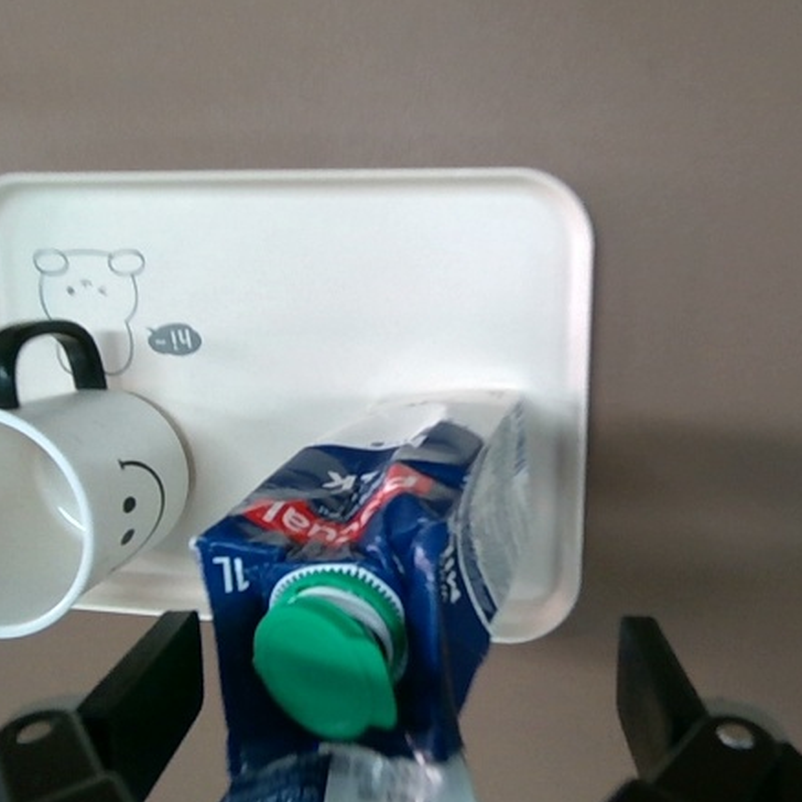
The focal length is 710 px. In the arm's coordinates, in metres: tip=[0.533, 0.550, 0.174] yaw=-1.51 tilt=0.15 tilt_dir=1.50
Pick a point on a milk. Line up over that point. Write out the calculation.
Milk: at (370, 559)
Going straight down, the gripper lands at: (417, 634)
Offset right in the image ≈ -0.007 m
Offset up in the image ≈ 0.022 m
Image right, in the arm's axes = (cos(yaw), sin(yaw)) = (cos(-1.51), sin(-1.51)) = (0.061, -0.998)
Image up, in the arm's axes = (-sin(yaw), cos(yaw)) = (0.998, 0.061)
Move = offset right · image right + offset up · image up = -0.007 · (0.061, -0.998) + 0.022 · (0.998, 0.061) = (0.022, 0.008) m
Goal = tip + move = (0.533, 0.550) + (0.022, 0.008) = (0.555, 0.558) m
Length of the move = √(0.022² + 0.008²) = 0.023 m
Lined up before the move (within 0.02 m)? 0.023 ≥ 0.02, so no
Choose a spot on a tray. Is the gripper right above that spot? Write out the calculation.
Tray: at (334, 246)
Going straight down, the gripper lands at: (417, 634)
Offset right in the image ≈ -0.074 m
Offset up in the image ≈ 0.104 m
Image right, in the arm's axes = (cos(yaw), sin(yaw)) = (cos(-1.51), sin(-1.51)) = (0.061, -0.998)
Image up, in the arm's axes = (-sin(yaw), cos(yaw)) = (0.998, 0.061)
Move = offset right · image right + offset up · image up = -0.074 · (0.061, -0.998) + 0.104 · (0.998, 0.061) = (0.099, 0.080) m
Goal = tip + move = (0.533, 0.550) + (0.099, 0.080) = (0.632, 0.630) m
Length of the move = √(0.099² + 0.080²) = 0.127 m
Lined up (within 0.02 m)? 0.127 ≥ 0.02, so no
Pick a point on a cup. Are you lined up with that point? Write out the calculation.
Cup: at (41, 504)
Going straight down, the gripper lands at: (417, 634)
Offset right in the image ≈ -0.224 m
Offset up in the image ≈ -0.020 m, after correcting for the viewing angle (in raw pixels, the point is above the landing spot)
Image right, in the arm's axes = (cos(yaw), sin(yaw)) = (cos(-1.51), sin(-1.51)) = (0.061, -0.998)
Image up, in the arm's axes = (-sin(yaw), cos(yaw)) = (0.998, 0.061)
Move = offset right · image right + offset up · image up = -0.224 · (0.061, -0.998) + (-0.020) · (0.998, 0.061) = (-0.034, 0.222) m
Goal = tip + move = (0.533, 0.550) + (-0.034, 0.222) = (0.499, 0.772) m
Length of the move = √((-0.034)² + 0.222²) = 0.225 m
Lined up (within 0.02 m)? 0.225 ≥ 0.02, so no
